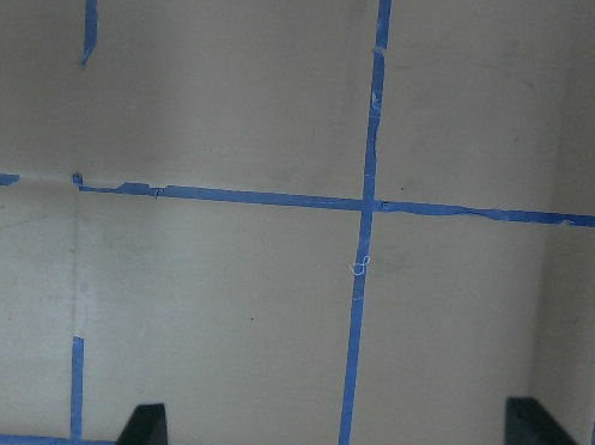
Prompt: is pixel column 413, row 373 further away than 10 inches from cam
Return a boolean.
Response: true

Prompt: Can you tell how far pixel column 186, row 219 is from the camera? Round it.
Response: 19 inches

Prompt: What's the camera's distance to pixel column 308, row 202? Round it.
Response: 19 inches

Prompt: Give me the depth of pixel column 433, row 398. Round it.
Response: 20 inches

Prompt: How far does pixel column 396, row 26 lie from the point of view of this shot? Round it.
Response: 18 inches

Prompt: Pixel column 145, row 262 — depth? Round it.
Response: 19 inches

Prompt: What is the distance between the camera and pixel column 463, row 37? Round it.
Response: 19 inches

